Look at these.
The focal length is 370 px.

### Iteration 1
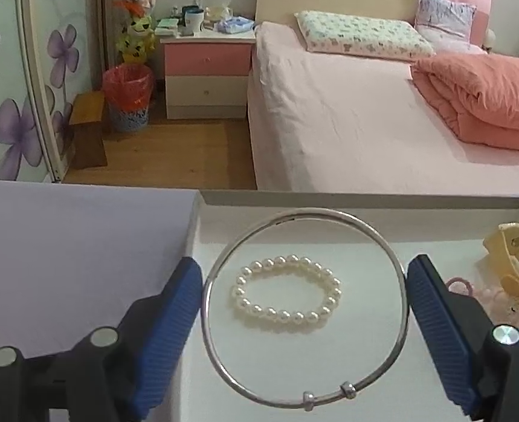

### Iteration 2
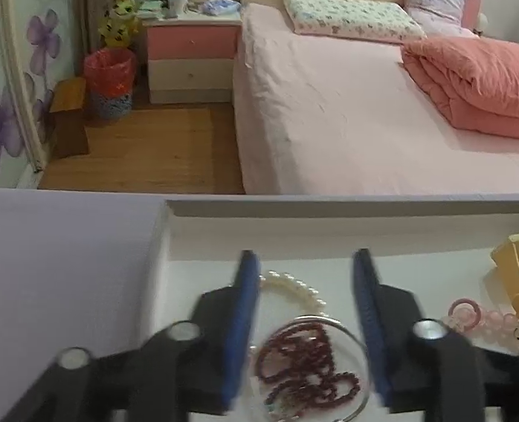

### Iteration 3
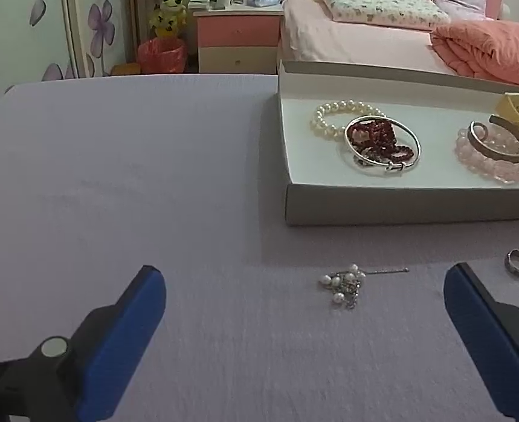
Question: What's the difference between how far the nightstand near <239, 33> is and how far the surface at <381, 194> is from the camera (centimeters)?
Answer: 154.2

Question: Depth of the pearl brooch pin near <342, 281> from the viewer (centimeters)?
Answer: 20.7

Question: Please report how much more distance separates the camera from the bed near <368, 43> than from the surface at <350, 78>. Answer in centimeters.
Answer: 102.0

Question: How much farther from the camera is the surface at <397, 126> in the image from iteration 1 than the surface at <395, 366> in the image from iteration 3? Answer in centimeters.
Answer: 94.4

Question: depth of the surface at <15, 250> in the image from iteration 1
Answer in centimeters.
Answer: 26.7

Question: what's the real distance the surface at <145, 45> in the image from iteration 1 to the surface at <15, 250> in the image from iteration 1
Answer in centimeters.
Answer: 177.7

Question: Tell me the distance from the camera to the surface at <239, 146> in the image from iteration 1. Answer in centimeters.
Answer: 173.8

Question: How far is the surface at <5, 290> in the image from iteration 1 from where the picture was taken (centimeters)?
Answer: 23.8

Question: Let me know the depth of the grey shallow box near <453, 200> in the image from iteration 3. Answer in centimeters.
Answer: 22.4

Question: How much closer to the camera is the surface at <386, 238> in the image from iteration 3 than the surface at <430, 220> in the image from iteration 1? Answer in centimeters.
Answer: 7.5

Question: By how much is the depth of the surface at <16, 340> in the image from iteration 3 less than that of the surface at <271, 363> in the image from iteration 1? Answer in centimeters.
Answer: 4.6

